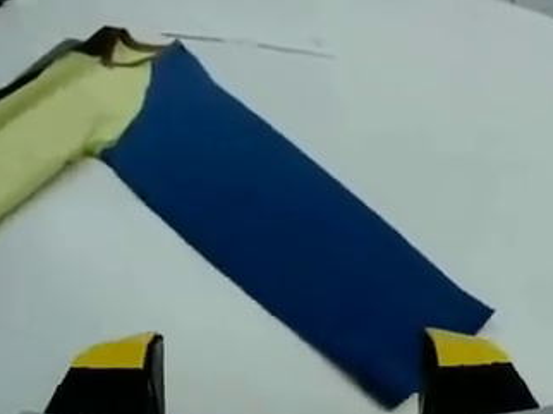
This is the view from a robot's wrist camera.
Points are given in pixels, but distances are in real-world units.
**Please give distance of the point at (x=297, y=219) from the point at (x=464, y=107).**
Around 229 millimetres.

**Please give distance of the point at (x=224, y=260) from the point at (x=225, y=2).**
Around 575 millimetres.

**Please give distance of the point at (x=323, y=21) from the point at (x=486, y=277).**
Around 460 millimetres.

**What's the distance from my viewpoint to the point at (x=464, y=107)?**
Around 330 millimetres.

